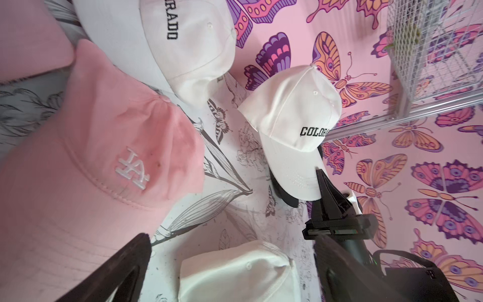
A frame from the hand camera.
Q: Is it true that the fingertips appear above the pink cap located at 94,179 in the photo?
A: Nope.
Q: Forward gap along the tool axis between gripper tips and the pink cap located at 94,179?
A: Roughly 5 cm ahead of the tips.
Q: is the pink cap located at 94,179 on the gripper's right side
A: nope
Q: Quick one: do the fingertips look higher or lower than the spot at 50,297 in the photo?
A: The fingertips are higher in the photo.
